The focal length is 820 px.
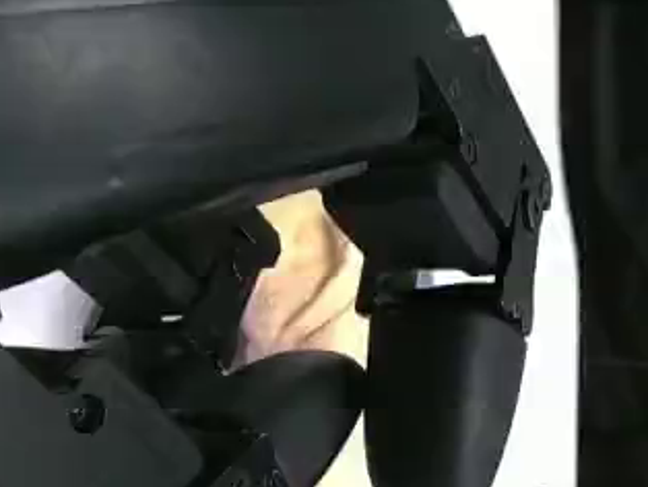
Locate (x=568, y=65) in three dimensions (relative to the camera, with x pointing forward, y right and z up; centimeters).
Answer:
(91.7, 27.6, 20.1)

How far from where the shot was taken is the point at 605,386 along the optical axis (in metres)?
0.964

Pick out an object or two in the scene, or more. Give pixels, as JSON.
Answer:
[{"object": "towel", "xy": [310, 271]}]

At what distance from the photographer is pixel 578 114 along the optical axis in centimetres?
91.5

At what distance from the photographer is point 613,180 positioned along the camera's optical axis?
2.945 ft

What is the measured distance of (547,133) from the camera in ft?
1.804

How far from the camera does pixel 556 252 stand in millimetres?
590

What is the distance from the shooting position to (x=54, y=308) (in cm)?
28.5

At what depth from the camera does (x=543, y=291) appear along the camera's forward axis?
1.898ft

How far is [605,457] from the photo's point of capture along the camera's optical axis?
98.5 centimetres

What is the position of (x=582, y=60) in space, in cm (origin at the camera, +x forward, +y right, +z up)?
(90.7, 28.9, 20.4)
